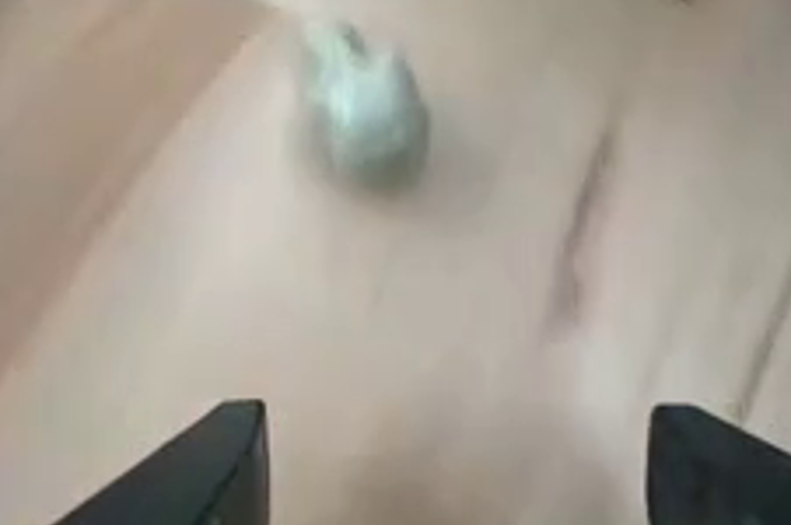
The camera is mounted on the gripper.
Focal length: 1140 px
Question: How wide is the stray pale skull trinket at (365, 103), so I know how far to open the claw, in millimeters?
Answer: 14 millimeters

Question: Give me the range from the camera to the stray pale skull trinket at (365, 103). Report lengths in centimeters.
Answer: 13 centimeters

